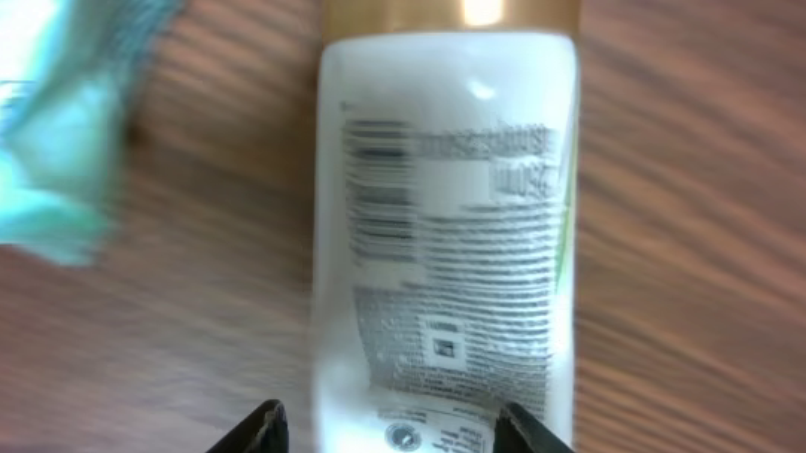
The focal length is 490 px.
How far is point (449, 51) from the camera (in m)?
0.09
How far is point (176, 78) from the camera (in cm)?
11.8
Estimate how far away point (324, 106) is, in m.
0.10
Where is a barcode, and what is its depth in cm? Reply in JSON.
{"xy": [382, 210], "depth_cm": 10.0}
